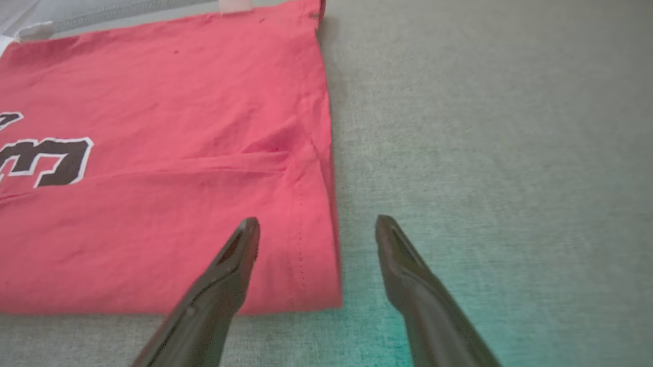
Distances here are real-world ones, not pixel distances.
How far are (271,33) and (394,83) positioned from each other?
93 mm

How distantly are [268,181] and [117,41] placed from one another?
0.704 ft

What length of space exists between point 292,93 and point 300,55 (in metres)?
0.030

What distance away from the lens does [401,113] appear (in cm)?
16.9

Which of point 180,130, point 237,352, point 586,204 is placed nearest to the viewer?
point 237,352

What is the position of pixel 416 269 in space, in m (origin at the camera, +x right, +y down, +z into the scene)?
(0.026, 0.025, 0.082)

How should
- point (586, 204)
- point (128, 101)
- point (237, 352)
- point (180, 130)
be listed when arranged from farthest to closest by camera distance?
point (128, 101)
point (180, 130)
point (586, 204)
point (237, 352)

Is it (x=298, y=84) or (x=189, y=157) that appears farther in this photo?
(x=298, y=84)

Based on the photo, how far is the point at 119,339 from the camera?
4.31 inches

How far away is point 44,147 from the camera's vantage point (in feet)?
0.539

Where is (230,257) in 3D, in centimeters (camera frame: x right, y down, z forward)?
(-3.0, 2.3, 8.6)

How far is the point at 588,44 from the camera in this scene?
0.207 m

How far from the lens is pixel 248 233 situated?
0.309 feet

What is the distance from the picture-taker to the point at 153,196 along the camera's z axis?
0.417ft

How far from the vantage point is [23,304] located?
10.7 cm

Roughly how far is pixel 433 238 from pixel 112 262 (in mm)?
138

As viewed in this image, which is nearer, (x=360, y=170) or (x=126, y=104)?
(x=360, y=170)

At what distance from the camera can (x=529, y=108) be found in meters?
0.169

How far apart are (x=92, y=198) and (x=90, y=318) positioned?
5.4 cm

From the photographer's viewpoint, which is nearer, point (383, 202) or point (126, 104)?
point (383, 202)

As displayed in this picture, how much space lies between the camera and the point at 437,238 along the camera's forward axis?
12.7cm

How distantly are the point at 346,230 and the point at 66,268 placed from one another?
12.1 cm

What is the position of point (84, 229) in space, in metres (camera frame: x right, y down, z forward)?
(-0.108, 0.020, 0.121)
